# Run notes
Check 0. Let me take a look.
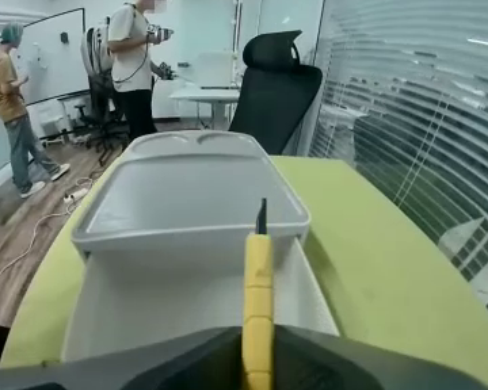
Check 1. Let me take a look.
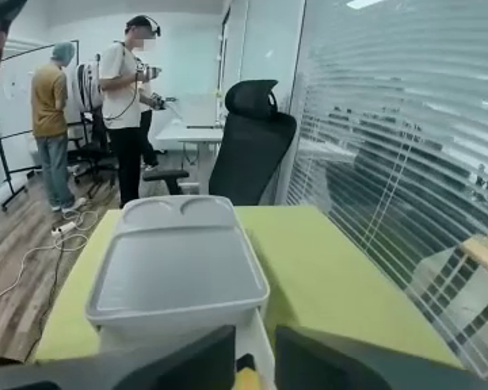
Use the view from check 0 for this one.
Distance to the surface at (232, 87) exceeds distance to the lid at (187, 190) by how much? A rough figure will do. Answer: Roughly 129 centimetres.
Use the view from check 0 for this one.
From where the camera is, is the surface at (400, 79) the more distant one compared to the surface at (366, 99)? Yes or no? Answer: No.
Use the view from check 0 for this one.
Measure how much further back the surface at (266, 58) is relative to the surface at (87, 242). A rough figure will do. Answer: 65 centimetres behind.
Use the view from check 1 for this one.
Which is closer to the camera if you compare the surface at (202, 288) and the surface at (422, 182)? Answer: The surface at (202, 288) sits closer.
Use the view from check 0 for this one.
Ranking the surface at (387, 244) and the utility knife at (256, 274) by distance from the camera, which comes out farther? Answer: The surface at (387, 244) is deeper.
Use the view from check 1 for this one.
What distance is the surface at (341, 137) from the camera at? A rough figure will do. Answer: It's 54 centimetres away.
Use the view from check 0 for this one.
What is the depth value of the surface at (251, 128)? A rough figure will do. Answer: It's 92 centimetres away.
